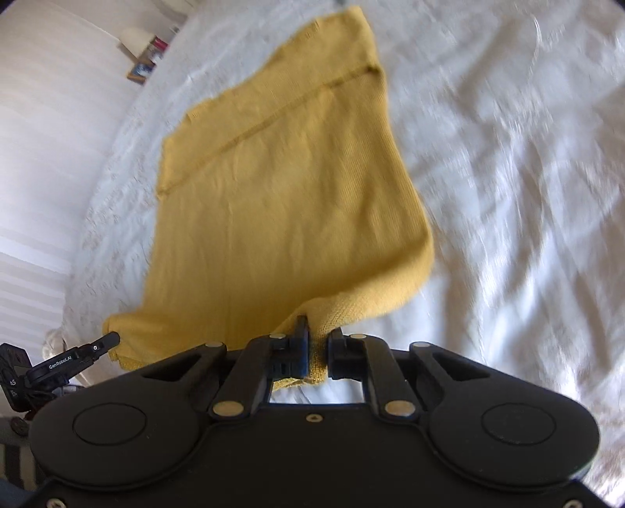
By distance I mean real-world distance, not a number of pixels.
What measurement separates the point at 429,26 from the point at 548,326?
0.302m

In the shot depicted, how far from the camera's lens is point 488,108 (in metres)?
0.170

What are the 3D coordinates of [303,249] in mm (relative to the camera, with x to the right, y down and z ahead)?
(-10, -5, 227)

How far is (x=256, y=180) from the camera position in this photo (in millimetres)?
294

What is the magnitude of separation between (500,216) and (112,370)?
601mm

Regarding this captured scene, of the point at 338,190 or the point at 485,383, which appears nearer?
the point at 485,383

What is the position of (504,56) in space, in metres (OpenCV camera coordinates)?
(0.159, -0.168, 0.164)

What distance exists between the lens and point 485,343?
140 mm

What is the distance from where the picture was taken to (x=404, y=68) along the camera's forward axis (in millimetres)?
228

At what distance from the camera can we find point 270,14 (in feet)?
1.576

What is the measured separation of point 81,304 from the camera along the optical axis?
52.9 centimetres

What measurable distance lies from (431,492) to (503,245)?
15.3 centimetres

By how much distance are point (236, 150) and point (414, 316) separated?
29.2cm

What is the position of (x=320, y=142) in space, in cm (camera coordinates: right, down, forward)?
(0.4, -10.3, 25.5)

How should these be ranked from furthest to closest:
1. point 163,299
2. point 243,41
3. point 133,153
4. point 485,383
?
point 133,153
point 243,41
point 163,299
point 485,383

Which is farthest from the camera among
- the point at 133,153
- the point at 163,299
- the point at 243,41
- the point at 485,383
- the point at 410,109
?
the point at 133,153

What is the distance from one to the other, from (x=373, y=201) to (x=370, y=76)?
0.147m

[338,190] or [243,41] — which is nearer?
[338,190]

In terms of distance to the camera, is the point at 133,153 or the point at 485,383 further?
the point at 133,153

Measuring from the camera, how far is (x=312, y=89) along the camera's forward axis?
0.293m

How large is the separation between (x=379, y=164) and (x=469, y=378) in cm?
17.3

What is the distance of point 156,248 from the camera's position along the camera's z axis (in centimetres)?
40.0

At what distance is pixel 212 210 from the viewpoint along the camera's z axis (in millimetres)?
328
